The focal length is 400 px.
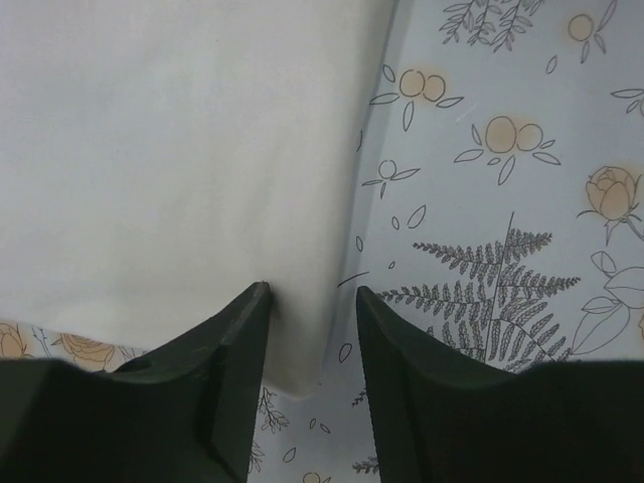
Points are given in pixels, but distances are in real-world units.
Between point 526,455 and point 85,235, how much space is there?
172 millimetres

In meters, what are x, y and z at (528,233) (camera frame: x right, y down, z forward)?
(0.078, -0.004, 0.143)

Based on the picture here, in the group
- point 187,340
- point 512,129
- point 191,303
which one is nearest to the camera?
point 187,340

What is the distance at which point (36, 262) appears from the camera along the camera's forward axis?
6.54 inches

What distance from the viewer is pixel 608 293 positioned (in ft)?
0.468

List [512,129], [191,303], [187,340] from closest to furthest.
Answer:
1. [187,340]
2. [512,129]
3. [191,303]

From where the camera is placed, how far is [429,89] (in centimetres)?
14.0

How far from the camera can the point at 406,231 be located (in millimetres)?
148

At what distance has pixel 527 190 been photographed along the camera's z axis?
141mm

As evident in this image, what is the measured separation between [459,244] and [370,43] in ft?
0.260

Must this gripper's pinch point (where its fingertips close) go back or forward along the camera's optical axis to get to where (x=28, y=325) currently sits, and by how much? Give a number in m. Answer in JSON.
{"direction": "forward", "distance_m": 0.021}

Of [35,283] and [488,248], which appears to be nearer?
[488,248]

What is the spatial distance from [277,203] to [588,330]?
0.125 metres

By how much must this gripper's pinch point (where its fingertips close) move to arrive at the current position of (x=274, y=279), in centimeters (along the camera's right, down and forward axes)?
(-1.4, -0.5, 0.5)

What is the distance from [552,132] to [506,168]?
20 mm

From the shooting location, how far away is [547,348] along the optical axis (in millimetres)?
147

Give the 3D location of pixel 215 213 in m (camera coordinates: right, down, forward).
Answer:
(-0.038, -0.012, 0.155)

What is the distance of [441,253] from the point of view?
14.7cm

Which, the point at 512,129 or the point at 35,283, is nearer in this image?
the point at 512,129

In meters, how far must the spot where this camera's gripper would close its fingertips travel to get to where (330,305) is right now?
0.010

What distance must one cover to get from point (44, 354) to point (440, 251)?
174 millimetres

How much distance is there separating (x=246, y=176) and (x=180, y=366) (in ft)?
0.305

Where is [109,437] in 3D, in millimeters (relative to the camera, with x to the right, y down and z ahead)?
(-22, 21, 42)

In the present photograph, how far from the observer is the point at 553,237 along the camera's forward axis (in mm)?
142

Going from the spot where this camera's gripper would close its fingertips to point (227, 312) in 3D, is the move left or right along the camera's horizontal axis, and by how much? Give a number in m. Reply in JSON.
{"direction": "left", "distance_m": 0.023}

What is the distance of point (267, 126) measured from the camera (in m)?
0.148

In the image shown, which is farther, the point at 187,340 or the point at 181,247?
the point at 181,247
